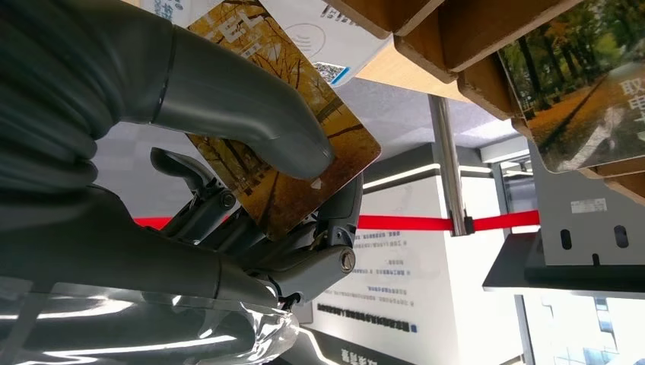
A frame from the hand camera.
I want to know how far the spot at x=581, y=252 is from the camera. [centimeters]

77 cm.

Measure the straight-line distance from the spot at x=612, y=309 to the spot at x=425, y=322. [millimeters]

1651 mm.

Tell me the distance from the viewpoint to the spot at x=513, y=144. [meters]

3.37 m.

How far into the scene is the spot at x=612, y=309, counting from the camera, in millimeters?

2923 mm.

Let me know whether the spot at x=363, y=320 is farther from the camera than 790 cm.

Nope.

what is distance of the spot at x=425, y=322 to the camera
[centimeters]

310 cm.

